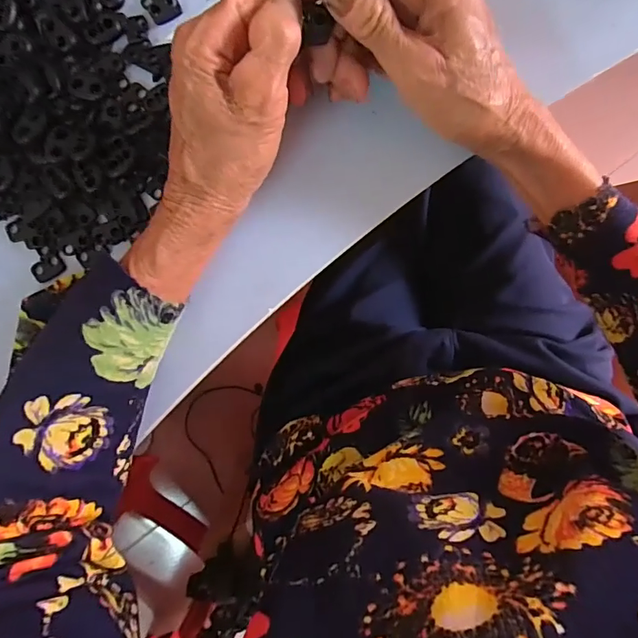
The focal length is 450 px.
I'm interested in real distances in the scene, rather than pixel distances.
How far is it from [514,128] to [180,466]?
1048mm

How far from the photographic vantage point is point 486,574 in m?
0.209

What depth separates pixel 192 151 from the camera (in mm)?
211

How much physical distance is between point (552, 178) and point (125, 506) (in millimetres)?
1058

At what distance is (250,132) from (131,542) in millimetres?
1066

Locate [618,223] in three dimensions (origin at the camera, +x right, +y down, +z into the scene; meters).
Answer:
(0.161, -0.051, 0.221)

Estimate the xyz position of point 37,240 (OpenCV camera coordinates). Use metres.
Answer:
(-0.166, -0.048, 0.279)

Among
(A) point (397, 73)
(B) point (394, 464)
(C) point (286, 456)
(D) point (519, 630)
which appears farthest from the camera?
(C) point (286, 456)

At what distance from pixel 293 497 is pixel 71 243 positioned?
0.235 meters

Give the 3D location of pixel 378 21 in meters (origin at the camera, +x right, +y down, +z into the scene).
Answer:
(0.027, -0.136, 0.191)

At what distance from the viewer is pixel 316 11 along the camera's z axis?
0.207 metres

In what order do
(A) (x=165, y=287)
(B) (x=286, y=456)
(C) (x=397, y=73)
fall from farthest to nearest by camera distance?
(B) (x=286, y=456) → (A) (x=165, y=287) → (C) (x=397, y=73)

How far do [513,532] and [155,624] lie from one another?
1.191 m

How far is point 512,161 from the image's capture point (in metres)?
0.225

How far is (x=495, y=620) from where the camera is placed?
0.592ft

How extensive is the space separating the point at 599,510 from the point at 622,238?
0.140 m

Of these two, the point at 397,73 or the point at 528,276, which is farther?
the point at 528,276

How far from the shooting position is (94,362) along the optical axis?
0.768 ft

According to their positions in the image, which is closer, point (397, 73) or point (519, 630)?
point (519, 630)

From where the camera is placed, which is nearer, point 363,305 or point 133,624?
point 133,624

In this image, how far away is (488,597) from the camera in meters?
0.194

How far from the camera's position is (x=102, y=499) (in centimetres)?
26.7

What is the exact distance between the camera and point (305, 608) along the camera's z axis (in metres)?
0.222
